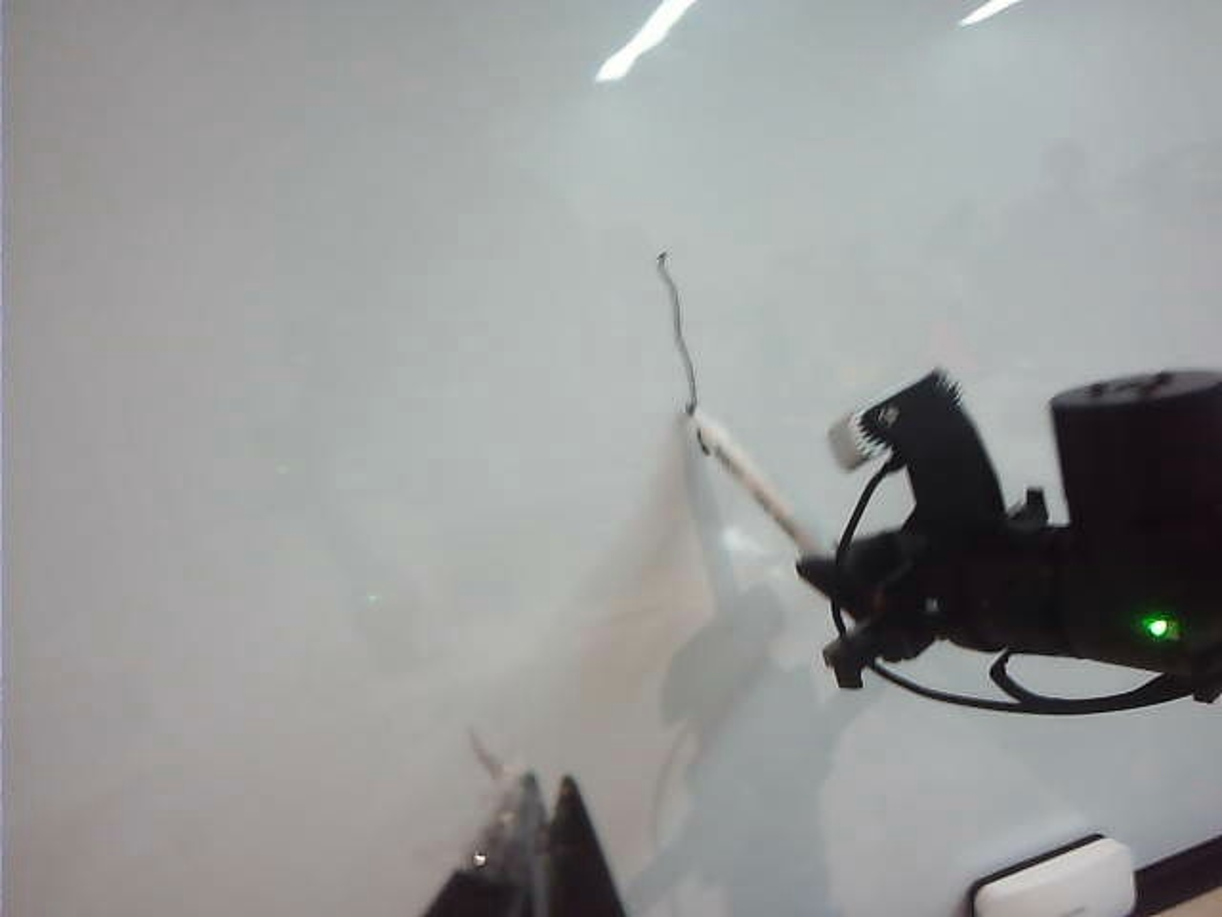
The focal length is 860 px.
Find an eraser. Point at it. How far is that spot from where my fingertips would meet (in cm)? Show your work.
Where the fingertips would meet: at (542, 808), depth ≈ 9.5 cm
Eraser: at (1054, 883), depth ≈ 63.2 cm
Ahead = object depth − fingertip depth = 63.2 − 9.5 = 53.7 cm
Right of the fingertips ≈ 31.9 cm
Down from the fingertips ≈ 26.9 cm
Total distance = √(ahead² + right² + down²) = √(53.7² + 31.9² + 26.9²) = 68.0 cm
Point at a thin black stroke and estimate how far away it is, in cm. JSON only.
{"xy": [678, 329], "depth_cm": 53.3}
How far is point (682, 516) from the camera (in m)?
0.549
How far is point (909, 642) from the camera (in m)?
0.396
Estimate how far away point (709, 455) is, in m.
0.548
